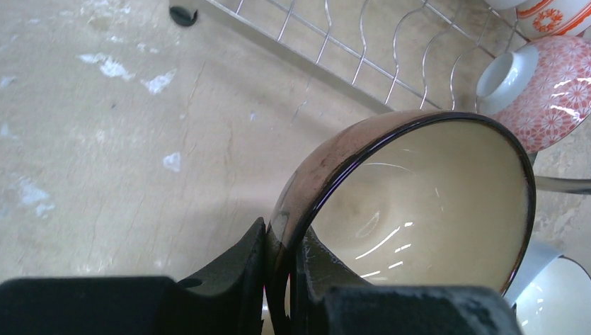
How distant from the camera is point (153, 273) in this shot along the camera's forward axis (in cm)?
27.9

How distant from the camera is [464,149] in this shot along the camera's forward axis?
0.444 feet

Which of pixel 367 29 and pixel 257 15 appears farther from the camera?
pixel 367 29

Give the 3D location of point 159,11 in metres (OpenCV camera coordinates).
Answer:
(-0.117, -0.134, 0.263)

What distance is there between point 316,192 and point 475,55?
1.251 feet

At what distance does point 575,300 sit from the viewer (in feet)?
1.014

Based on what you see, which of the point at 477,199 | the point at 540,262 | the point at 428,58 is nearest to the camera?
the point at 477,199

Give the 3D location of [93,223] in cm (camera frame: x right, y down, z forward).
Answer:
(-17.4, 4.8, 26.1)

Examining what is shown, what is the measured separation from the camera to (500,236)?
0.485 feet

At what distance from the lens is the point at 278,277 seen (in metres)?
0.100

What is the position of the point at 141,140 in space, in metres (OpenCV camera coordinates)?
(-0.134, -0.023, 0.267)

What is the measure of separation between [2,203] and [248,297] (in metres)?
0.272

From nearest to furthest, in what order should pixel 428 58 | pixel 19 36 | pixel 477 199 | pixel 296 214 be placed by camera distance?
pixel 296 214
pixel 477 199
pixel 19 36
pixel 428 58

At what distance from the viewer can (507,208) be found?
0.142 m

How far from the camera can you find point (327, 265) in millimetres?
89

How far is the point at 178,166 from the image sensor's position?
0.913 ft

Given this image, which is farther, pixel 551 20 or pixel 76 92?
pixel 551 20

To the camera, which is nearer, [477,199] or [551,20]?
[477,199]

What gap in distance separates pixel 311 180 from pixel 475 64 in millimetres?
371

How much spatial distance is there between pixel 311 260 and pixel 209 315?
0.047 meters

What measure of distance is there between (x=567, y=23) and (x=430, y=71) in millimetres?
124

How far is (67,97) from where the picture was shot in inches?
9.78

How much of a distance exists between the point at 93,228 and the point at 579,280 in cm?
47.1
